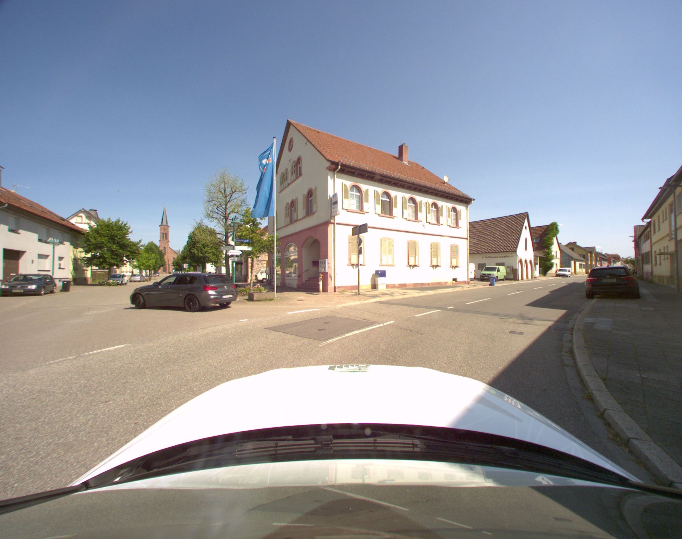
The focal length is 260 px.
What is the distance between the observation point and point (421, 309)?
10125 mm

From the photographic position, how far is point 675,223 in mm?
17187

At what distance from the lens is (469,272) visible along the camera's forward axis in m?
27.3

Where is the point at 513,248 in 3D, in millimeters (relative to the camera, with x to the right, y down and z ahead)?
(22469, -2558, 34155)

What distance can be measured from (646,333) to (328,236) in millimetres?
14023

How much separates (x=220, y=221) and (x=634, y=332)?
27.8 meters

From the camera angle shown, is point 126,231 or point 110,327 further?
point 126,231

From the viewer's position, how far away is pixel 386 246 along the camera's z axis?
764 inches

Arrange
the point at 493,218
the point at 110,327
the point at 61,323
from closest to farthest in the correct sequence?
the point at 110,327, the point at 61,323, the point at 493,218

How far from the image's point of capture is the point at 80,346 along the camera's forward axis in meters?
5.32

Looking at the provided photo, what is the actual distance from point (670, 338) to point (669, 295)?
12501 mm

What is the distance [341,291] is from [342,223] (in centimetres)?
451

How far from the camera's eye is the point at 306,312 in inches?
375

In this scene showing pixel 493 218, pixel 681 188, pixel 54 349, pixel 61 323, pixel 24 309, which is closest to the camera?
pixel 54 349

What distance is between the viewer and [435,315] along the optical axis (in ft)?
29.1

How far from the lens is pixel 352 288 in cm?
1765

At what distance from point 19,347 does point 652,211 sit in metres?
40.1

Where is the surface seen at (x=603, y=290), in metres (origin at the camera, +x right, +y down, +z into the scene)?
(12.88, 1.13, 12.74)

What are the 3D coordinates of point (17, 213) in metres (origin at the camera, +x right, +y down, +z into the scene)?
(-26.86, -4.38, 20.88)

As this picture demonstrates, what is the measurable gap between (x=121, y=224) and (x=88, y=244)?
4.19 meters

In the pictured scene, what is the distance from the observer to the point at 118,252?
104 ft

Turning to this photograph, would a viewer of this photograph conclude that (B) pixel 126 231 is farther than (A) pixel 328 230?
Yes

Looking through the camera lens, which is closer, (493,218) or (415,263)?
(415,263)
